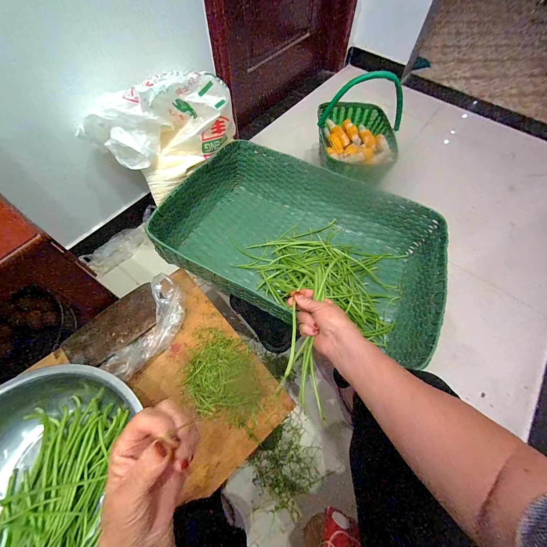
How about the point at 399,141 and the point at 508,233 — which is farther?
the point at 399,141

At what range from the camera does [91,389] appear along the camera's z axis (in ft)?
1.576

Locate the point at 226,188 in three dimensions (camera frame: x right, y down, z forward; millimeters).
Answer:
(-148, -269, 821)

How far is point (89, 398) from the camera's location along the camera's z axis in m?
0.480

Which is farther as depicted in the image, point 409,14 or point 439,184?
point 439,184

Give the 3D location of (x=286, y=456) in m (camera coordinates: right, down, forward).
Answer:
(0.035, 0.477, 0.675)

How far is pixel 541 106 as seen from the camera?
4.375 ft

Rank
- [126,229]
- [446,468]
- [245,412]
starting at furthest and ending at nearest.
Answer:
[126,229], [245,412], [446,468]

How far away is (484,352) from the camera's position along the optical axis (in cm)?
80.9

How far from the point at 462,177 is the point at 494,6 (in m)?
1.232

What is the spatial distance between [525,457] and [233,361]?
1.383ft

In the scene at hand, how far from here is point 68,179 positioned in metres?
0.753

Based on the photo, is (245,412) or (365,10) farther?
(365,10)

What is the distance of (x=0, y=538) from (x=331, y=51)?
6.628 feet

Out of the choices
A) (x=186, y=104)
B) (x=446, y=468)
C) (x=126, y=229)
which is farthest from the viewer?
(x=126, y=229)

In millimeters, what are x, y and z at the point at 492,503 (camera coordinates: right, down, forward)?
(202, 213, 240)

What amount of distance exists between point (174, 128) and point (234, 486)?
95.4 cm

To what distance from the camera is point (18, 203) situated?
2.199 ft

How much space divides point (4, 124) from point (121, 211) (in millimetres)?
338

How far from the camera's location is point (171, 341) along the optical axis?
1.810 feet

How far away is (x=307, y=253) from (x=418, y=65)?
5.832 ft

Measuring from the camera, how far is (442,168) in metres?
1.501

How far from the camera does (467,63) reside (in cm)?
165.6
